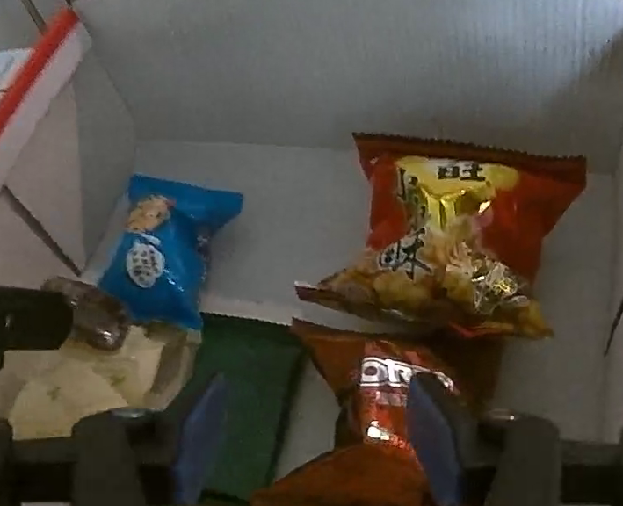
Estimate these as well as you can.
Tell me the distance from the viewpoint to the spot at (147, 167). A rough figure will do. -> 15 inches
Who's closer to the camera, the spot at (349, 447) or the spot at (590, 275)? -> the spot at (349, 447)
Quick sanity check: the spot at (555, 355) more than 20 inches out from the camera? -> no
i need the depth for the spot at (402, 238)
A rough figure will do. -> 10 inches
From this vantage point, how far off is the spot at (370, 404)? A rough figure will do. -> 9 inches
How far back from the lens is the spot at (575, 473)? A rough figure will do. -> 3 inches
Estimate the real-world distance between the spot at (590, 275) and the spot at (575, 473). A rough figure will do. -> 8 inches
